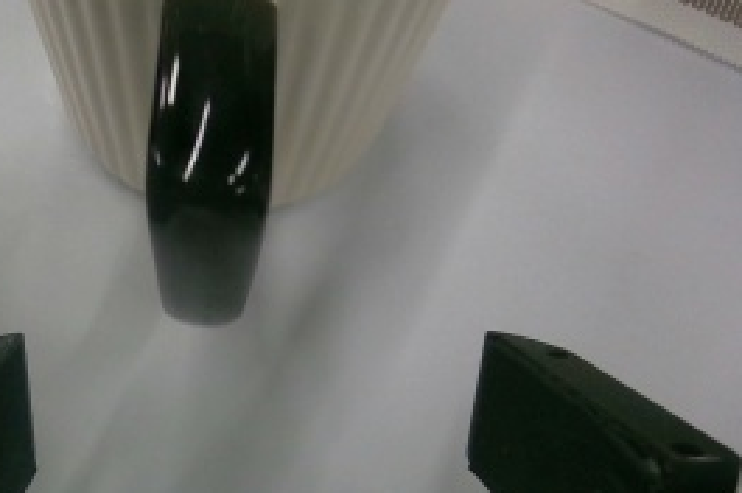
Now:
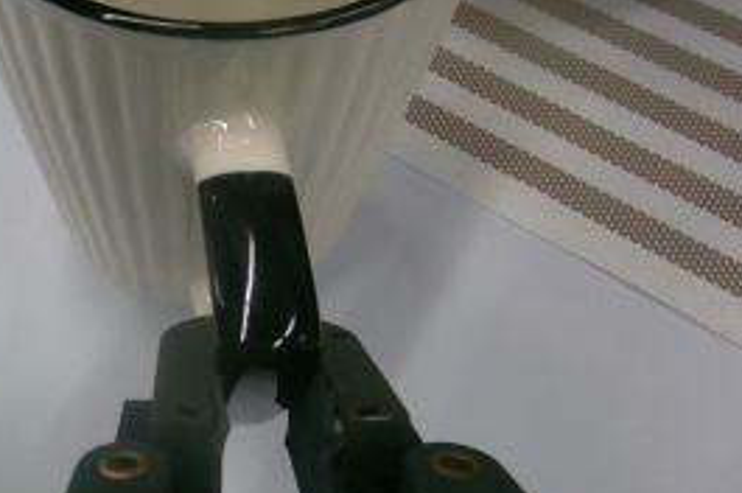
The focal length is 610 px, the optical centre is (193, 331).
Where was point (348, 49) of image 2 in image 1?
out of view
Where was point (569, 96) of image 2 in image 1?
out of view
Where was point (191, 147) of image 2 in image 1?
out of view
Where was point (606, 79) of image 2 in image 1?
out of view
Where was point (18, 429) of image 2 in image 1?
[20, 200]
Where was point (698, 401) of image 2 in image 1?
out of view
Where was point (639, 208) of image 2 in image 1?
out of view
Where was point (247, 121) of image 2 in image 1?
out of view
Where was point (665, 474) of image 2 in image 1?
[729, 225]
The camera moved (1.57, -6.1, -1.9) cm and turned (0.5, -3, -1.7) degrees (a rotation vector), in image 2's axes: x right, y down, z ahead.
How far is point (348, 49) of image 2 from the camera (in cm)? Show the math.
In image 1: out of view, so can't triangulate
Estimated depth: about 7.0 cm
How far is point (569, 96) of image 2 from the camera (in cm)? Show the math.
In image 1: out of view, so can't triangulate
Estimated depth: about 20.3 cm
